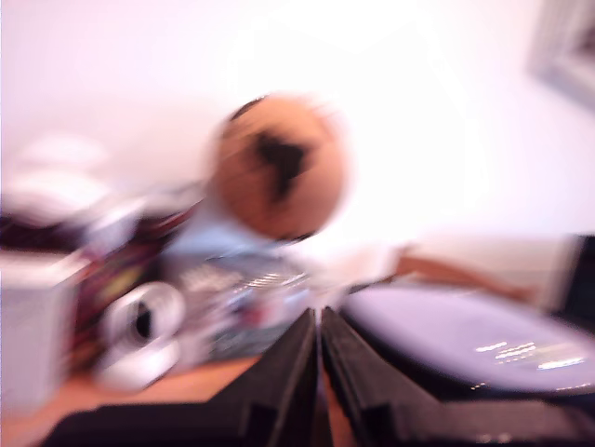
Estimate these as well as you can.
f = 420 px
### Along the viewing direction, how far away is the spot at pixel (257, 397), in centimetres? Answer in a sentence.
In camera coordinates, the spot at pixel (257, 397) has a depth of 8.1 cm.

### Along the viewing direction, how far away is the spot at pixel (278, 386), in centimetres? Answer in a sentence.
In camera coordinates, the spot at pixel (278, 386) has a depth of 8.4 cm.

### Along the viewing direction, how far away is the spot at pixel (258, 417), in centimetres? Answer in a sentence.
In camera coordinates, the spot at pixel (258, 417) has a depth of 6.1 cm.

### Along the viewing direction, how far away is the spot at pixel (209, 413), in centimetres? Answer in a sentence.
In camera coordinates, the spot at pixel (209, 413) has a depth of 5.6 cm.

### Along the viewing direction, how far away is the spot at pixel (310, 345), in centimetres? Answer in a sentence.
In camera coordinates, the spot at pixel (310, 345) has a depth of 10.7 cm.

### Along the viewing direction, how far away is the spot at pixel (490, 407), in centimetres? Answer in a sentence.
In camera coordinates, the spot at pixel (490, 407) has a depth of 5.6 cm.

